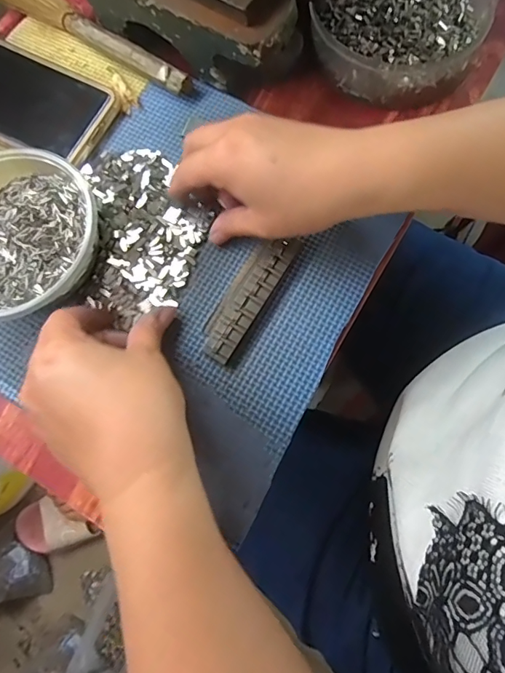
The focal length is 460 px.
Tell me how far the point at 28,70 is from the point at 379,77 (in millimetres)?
278

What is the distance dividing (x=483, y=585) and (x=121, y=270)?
0.886 ft

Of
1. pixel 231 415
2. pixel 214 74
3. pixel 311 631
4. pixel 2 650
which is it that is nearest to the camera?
pixel 231 415

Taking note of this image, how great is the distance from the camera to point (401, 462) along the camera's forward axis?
0.323 m

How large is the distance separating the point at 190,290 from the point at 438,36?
0.894 feet

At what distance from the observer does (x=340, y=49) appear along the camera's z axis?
31.3 centimetres

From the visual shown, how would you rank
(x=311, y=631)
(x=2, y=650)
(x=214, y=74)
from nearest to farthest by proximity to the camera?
(x=214, y=74) → (x=311, y=631) → (x=2, y=650)

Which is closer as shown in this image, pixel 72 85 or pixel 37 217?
pixel 37 217

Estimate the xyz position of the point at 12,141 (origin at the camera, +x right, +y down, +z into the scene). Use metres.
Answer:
(-0.182, -0.150, 0.356)

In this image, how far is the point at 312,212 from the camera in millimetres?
258

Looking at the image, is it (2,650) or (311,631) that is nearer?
(311,631)

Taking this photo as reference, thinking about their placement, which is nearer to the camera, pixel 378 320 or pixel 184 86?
pixel 184 86

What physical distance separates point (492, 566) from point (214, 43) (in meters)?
0.340

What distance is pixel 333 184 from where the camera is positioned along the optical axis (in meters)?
0.247

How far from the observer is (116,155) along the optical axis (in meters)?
0.353

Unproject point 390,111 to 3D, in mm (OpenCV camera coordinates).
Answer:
(110, -180, 345)

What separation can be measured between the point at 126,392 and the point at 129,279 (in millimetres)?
107

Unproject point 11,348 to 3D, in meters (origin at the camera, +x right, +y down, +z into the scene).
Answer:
(-0.166, 0.007, 0.337)

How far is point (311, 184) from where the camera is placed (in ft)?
0.817

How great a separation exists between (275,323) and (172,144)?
16.4cm

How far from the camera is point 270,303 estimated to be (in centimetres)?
31.8

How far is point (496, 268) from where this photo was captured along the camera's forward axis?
0.433 metres

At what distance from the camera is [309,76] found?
35.6 cm
